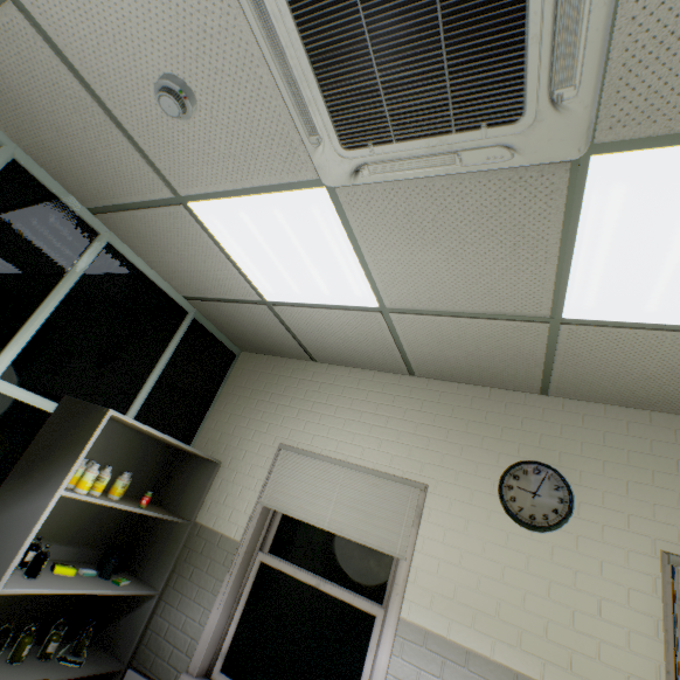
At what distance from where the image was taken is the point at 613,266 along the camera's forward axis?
1.63 meters

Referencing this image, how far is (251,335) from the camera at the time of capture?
3.69 m

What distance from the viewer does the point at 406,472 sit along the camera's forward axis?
9.44 ft

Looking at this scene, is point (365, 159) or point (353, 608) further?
point (353, 608)

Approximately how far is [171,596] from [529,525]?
2794 millimetres

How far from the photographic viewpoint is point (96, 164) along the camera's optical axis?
218 cm

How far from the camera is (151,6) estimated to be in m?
1.32

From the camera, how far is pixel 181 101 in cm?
155

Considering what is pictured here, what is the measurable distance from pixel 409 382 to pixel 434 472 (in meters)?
0.78

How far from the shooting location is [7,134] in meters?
2.22

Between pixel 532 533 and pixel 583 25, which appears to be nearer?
pixel 583 25

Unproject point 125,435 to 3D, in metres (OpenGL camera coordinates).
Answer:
(-1.76, -0.78, -3.04)

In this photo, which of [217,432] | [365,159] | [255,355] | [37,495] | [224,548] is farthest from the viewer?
[255,355]

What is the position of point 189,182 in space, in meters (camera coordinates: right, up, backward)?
(-0.83, 0.86, -2.05)

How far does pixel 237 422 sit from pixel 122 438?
40.2 inches

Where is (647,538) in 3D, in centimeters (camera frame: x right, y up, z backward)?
(180, -116, -219)

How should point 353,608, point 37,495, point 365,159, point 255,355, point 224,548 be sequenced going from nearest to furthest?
point 365,159 → point 37,495 → point 353,608 → point 224,548 → point 255,355

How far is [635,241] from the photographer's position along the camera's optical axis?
58.7 inches

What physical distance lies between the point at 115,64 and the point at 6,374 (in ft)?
6.54

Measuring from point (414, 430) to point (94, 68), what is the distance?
290 cm

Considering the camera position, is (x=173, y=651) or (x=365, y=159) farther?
(x=173, y=651)

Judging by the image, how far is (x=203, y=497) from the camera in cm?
316

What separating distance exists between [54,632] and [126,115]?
3.19 meters
